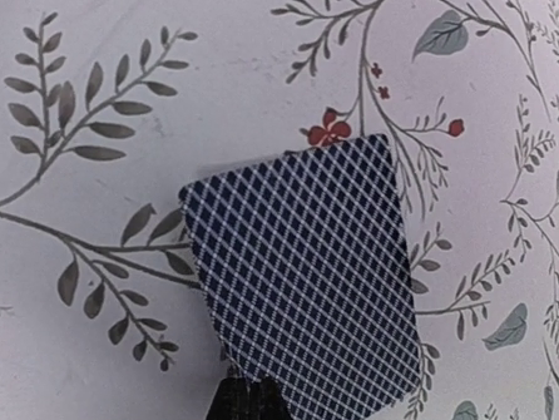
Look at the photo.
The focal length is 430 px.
Looking at this photo, what's the depth of the spot at (381, 201)?
A. 56 mm B. 118 mm C. 27 mm
-> B
Distance of the spot at (16, 63) from the lens?
A. 39 mm B. 294 mm C. 76 mm D. 150 mm
-> C
Compute the depth of the spot at (525, 300) in camera coordinates.
A. 160 mm B. 460 mm C. 227 mm D. 323 mm
-> A
What's the depth of the spot at (80, 162) in this frame?
A. 40 mm B. 85 mm C. 368 mm D. 176 mm
-> B
Tell me how far into the scene the spot at (142, 400) sits, measured from the camera.
A. 94 mm B. 48 mm
-> A
